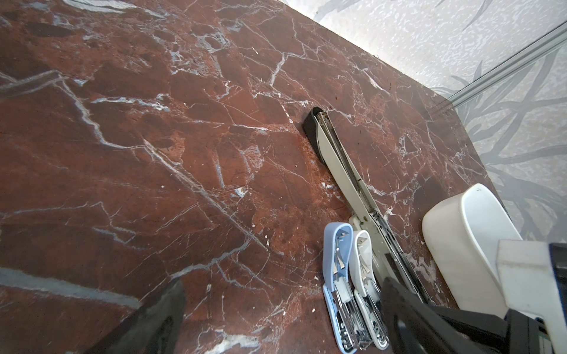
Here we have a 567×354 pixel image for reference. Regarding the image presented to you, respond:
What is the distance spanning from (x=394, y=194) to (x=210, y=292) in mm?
288

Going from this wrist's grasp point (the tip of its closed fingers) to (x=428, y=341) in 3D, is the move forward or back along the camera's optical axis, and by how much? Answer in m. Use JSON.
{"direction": "back", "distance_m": 0.030}

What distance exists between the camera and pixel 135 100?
0.587 ft

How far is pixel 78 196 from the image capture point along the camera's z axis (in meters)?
0.137

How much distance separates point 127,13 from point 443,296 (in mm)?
506

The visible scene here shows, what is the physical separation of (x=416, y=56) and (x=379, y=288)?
60.5 cm

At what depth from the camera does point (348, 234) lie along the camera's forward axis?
0.606 ft

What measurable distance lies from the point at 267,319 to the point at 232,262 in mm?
53

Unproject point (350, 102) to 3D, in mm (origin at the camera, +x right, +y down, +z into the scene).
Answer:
(122, -123, 356)

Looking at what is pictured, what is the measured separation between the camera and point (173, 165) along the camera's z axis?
0.174 meters

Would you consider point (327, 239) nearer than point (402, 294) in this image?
No

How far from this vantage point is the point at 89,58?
173 millimetres

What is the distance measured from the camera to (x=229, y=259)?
167 millimetres

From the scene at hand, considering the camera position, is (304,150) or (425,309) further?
(304,150)

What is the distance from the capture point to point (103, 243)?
0.440 ft

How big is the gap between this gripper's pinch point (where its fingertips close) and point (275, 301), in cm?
9.3

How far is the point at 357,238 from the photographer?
19.5 cm

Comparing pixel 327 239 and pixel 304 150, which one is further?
pixel 304 150

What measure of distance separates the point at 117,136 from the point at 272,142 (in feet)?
0.470

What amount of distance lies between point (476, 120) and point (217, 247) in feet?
2.936

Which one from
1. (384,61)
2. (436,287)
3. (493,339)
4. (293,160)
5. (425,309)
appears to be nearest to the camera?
(425,309)

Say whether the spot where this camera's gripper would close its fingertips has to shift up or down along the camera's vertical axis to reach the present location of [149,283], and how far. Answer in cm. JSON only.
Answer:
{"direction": "down", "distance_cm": 1.9}

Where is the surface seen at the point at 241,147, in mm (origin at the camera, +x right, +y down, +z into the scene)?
(-44, -29, 213)

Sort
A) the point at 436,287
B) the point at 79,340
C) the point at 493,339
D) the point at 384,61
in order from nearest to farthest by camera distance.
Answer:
the point at 79,340
the point at 493,339
the point at 436,287
the point at 384,61

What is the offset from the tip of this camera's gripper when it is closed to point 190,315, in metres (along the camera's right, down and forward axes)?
(-0.065, 0.042, 0.047)

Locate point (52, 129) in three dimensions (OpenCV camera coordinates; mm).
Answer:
(-167, -32, 144)

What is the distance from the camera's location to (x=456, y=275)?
0.271 metres
